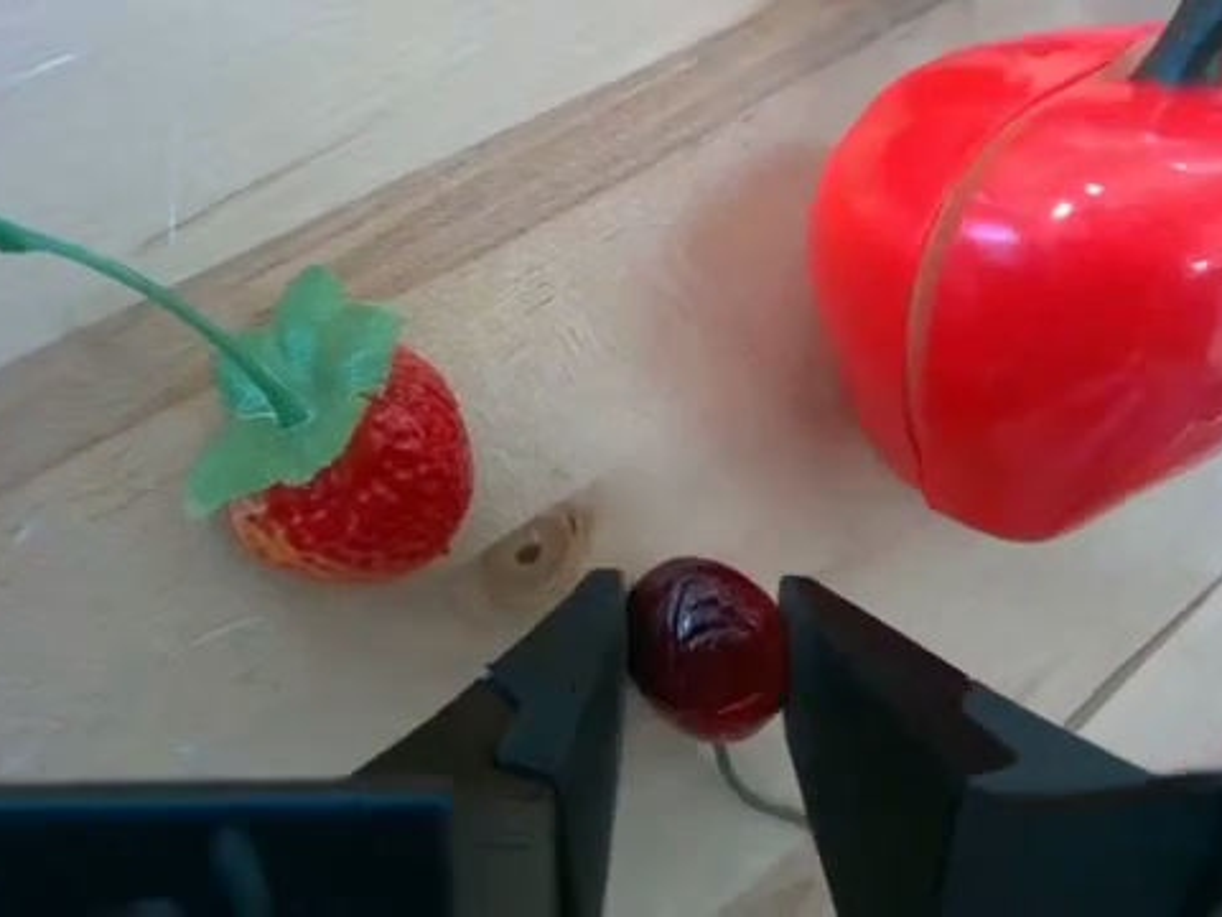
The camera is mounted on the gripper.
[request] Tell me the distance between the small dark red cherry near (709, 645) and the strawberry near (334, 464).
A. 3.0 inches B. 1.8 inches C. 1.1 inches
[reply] B. 1.8 inches
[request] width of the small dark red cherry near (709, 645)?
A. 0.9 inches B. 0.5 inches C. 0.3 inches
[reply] A. 0.9 inches
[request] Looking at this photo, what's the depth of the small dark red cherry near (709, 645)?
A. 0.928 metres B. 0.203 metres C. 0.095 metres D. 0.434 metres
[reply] C. 0.095 metres
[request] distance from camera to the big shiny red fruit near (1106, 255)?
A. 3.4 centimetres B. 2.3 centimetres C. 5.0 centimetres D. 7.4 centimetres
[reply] D. 7.4 centimetres
